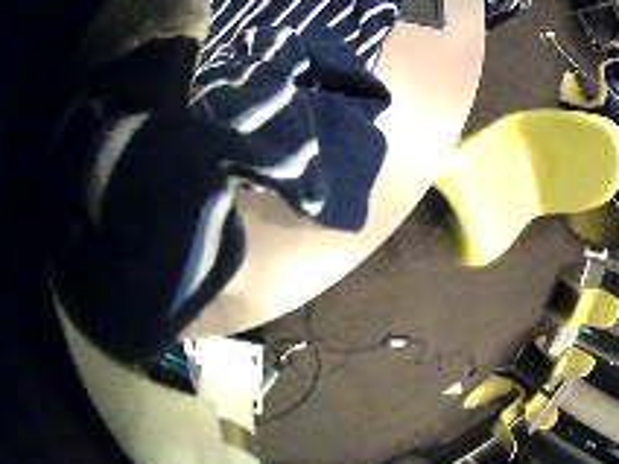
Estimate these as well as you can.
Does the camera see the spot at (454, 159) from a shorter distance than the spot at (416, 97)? No.
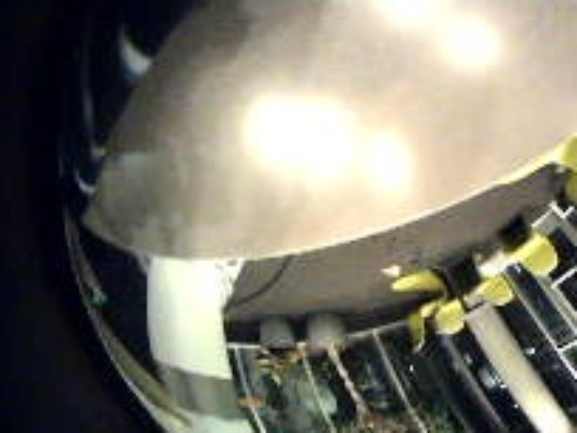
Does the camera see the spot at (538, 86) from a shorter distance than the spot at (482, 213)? Yes.
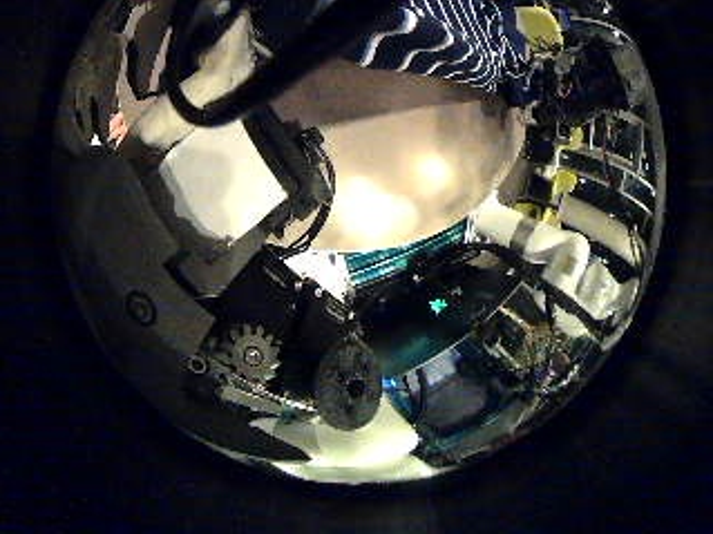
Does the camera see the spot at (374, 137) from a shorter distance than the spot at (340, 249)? Yes.
